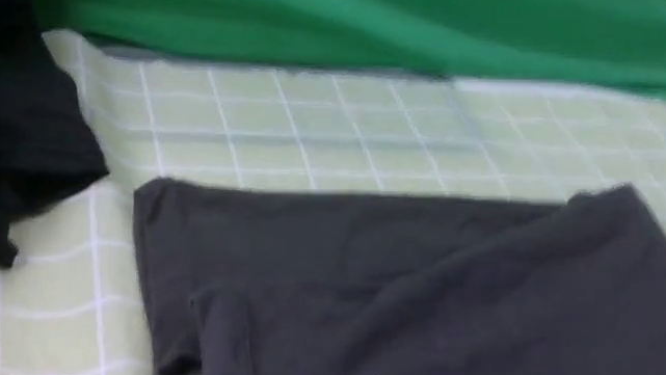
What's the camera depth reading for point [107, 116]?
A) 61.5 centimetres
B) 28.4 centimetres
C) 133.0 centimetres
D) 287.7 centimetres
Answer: A
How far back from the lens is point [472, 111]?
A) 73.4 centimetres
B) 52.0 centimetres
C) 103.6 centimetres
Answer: A
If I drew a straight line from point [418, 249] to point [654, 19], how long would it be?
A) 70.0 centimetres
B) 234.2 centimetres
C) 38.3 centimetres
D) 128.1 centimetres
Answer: C
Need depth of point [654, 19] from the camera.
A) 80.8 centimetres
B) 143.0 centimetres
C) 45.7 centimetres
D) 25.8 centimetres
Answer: A
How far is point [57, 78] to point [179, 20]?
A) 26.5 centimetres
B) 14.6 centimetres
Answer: B
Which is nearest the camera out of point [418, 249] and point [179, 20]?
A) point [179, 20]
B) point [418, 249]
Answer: B
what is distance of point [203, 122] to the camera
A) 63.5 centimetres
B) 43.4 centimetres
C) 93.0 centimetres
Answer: A
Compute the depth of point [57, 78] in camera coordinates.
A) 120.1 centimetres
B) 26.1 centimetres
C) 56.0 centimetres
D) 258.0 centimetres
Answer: C
